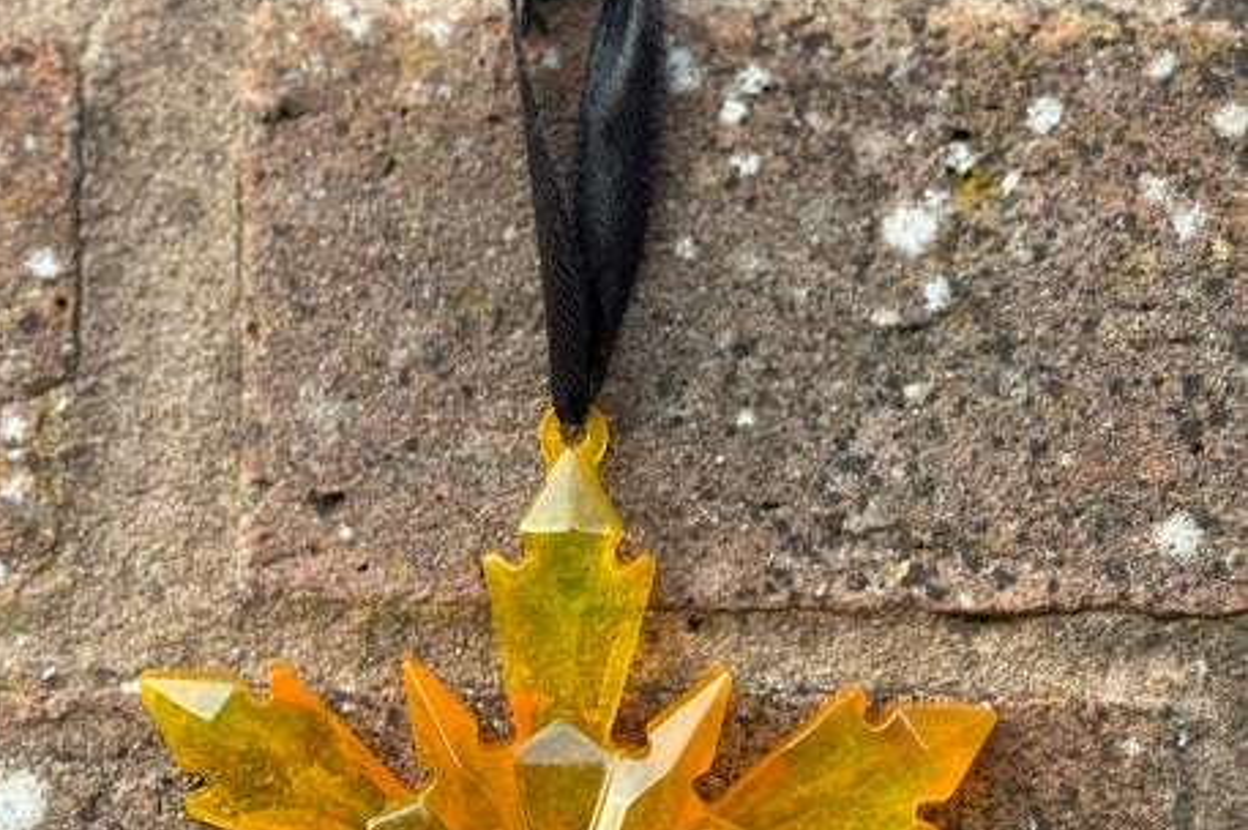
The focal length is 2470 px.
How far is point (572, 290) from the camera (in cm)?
26.5
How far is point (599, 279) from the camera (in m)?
0.270
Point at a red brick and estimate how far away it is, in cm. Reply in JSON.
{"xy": [779, 318], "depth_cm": 27.5}
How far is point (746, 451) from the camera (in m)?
0.275
